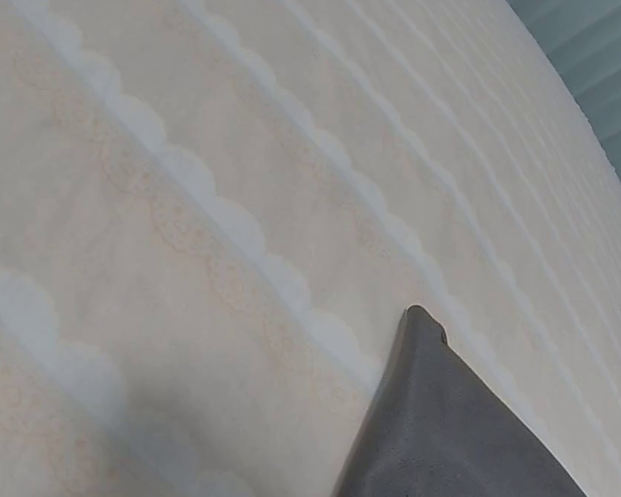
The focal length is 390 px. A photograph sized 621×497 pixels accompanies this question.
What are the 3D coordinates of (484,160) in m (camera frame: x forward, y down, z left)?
(0.315, -0.080, -0.145)

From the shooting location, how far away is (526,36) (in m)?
0.877

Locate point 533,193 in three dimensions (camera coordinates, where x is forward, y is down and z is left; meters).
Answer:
(0.366, -0.065, -0.225)

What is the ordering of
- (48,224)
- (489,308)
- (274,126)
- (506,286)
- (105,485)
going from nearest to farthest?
(105,485) < (48,224) < (274,126) < (489,308) < (506,286)

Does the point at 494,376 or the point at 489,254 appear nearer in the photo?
the point at 494,376

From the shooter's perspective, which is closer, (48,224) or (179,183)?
(48,224)

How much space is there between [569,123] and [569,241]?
0.481m

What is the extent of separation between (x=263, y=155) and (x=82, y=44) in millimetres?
92

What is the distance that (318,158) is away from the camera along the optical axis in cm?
19.2

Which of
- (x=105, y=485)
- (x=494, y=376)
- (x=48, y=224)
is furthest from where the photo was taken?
(x=494, y=376)

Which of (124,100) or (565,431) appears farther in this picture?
(565,431)

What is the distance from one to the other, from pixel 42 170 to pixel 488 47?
0.589 metres

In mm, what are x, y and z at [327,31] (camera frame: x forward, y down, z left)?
(253, -147, -10)

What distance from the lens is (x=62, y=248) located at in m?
0.110

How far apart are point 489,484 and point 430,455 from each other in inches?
1.66

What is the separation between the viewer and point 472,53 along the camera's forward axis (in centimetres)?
44.3

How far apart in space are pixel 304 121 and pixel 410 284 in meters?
0.099

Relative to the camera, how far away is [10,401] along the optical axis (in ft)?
0.274

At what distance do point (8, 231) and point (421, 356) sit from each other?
16.7 cm

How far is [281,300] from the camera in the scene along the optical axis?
5.76 inches

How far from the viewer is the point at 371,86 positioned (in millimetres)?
253

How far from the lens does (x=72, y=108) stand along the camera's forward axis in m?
0.132

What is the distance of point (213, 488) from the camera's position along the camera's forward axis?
101 mm
